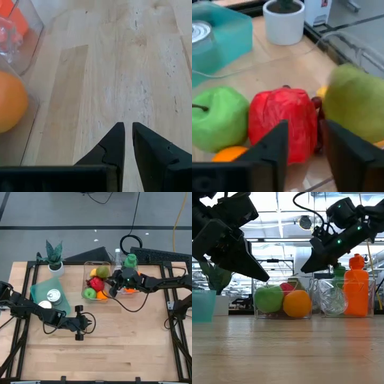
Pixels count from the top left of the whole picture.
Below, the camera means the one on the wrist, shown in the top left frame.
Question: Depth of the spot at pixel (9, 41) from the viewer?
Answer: 11.6 inches

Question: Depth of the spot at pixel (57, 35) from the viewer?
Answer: 13.2 inches

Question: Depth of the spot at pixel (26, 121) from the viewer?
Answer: 9.7 inches

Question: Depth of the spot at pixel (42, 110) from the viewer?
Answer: 9.7 inches

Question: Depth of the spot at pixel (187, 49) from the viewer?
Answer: 8.7 inches

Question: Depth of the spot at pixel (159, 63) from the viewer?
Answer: 8.8 inches

